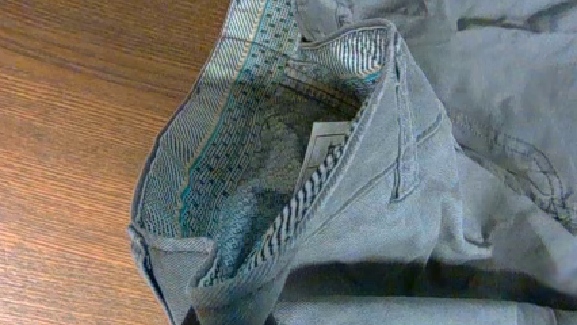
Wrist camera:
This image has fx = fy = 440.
Estimate the camera's range to the spot at pixel (27, 4). Answer: 9.6 inches
What's the camera depth reading for the spot at pixel (91, 205)? Answer: 10.0 inches
So which is further, the spot at pixel (543, 15) or the spot at pixel (92, 6)? Answer: The spot at pixel (543, 15)
how far away is the spot at pixel (75, 130) from the camera in this shot Answer: 9.9 inches
Tell me how far into the scene the spot at pixel (547, 186) sits, measured from the camera. Answer: 12.3 inches
